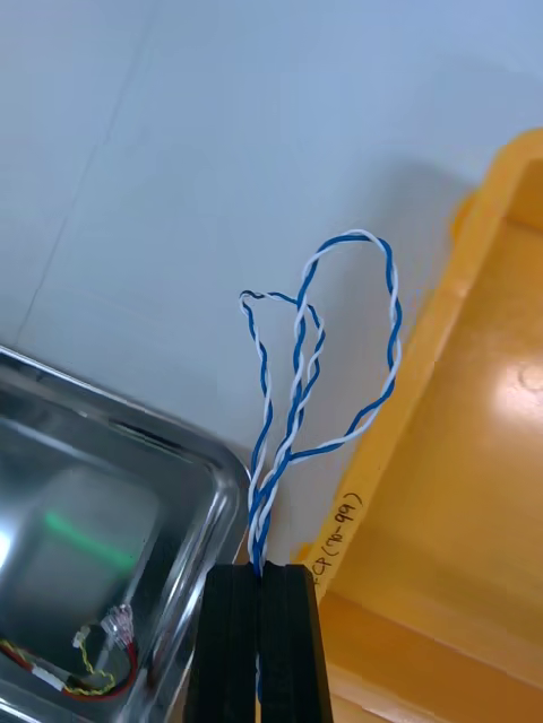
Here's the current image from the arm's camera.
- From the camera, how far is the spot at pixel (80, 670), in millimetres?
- 307mm
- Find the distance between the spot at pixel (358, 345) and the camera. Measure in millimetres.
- 288mm
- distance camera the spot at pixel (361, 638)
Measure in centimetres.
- 26.3cm
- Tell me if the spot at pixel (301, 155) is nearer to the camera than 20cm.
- no
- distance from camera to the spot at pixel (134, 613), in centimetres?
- 30.3cm
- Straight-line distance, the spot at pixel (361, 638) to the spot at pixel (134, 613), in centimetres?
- 15.2cm
